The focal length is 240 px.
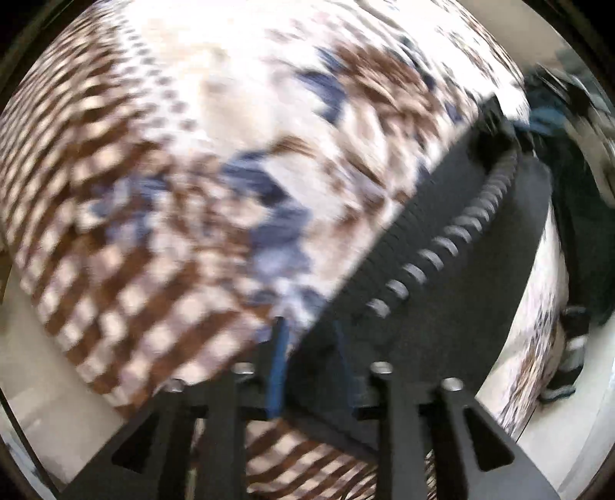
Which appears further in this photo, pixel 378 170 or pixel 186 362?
pixel 378 170

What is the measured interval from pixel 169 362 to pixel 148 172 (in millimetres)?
126

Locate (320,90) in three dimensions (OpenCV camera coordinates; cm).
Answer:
(0.5, -14.7, 16.6)

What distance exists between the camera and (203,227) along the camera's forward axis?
0.132 meters

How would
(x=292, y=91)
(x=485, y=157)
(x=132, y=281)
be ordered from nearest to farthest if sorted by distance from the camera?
(x=132, y=281) < (x=292, y=91) < (x=485, y=157)

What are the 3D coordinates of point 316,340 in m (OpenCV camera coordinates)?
(0.001, 0.055, 0.150)

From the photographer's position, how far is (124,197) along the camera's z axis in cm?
11.3

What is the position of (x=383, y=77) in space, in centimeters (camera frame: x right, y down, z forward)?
(7.8, -20.6, 19.8)

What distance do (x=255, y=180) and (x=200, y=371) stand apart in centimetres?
13.0

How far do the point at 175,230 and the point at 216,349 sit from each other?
78 millimetres

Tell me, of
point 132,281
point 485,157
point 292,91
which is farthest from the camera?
point 485,157

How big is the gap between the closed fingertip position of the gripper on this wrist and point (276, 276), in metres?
0.038

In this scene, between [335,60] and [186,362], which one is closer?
[186,362]

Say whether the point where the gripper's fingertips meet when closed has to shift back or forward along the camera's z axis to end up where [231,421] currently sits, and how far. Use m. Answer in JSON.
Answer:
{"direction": "back", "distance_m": 0.080}

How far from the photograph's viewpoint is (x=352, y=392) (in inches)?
2.77

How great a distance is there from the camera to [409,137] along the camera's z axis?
19.9 centimetres

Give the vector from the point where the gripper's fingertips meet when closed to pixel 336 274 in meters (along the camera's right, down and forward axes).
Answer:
(0.015, -0.024, 0.031)

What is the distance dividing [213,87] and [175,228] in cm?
11.7

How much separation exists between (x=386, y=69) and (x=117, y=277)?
0.332 m

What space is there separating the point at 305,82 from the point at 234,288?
17.9cm

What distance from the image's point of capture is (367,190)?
0.574ft

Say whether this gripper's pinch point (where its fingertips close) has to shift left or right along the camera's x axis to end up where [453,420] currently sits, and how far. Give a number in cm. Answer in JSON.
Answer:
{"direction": "right", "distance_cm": 4.1}

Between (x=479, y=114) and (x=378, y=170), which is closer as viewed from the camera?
(x=378, y=170)

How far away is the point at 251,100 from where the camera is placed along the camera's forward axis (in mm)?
144

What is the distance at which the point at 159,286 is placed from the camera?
0.120m

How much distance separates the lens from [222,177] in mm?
137

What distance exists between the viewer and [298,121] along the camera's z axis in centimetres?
15.7
